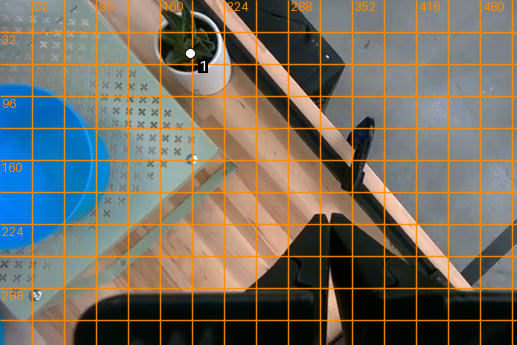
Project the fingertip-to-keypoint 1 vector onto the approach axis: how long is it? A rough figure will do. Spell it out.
Twenty-eight centimetres
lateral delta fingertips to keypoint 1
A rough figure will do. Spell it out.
Left fourteen centimetres
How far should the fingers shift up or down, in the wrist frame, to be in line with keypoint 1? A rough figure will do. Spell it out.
Up six centimetres
